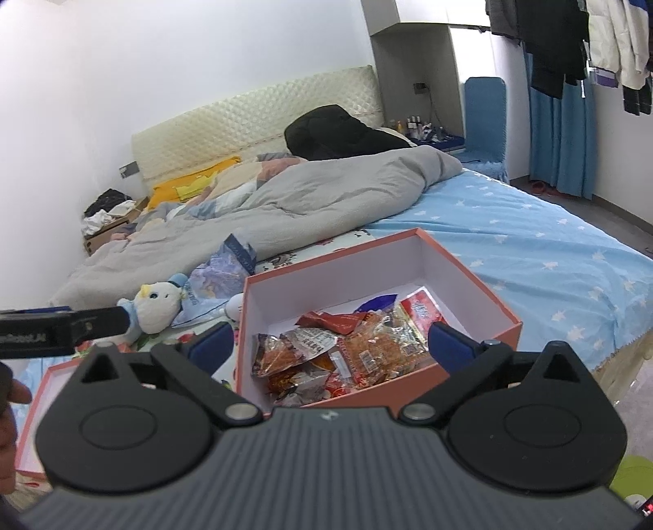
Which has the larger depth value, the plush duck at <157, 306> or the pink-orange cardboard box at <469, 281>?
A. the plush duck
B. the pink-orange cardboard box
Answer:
A
